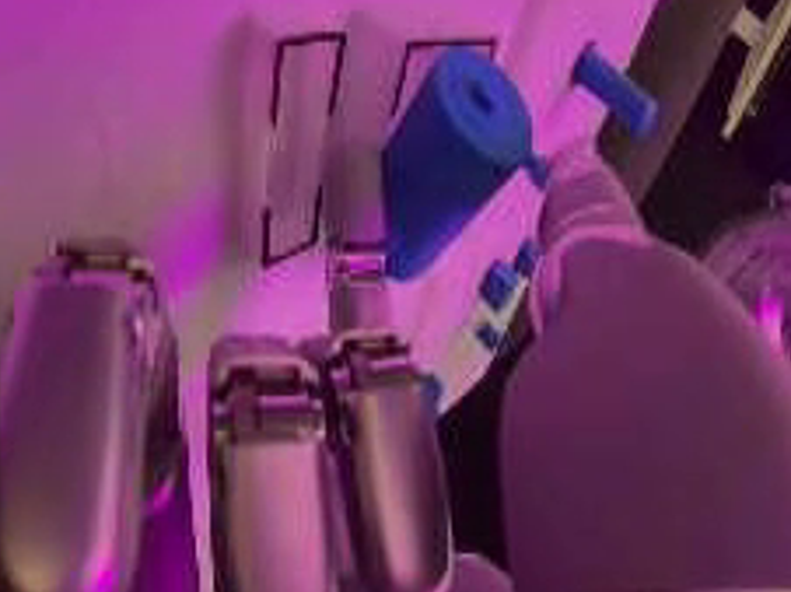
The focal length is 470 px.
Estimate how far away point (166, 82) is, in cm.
8.7
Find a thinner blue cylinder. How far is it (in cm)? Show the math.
Location: (593, 71)
Opposite edges: (579, 58), (654, 128)
Span in the image = √((654 - 579)² + (128 - 58)²) = 103 px
Actual span ≈ 4.4 cm
Depth = focal length · actual span / span in the image = 470 · 4.4 / 103 = 20.1 cm
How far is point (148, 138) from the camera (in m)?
0.09
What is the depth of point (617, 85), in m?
0.20
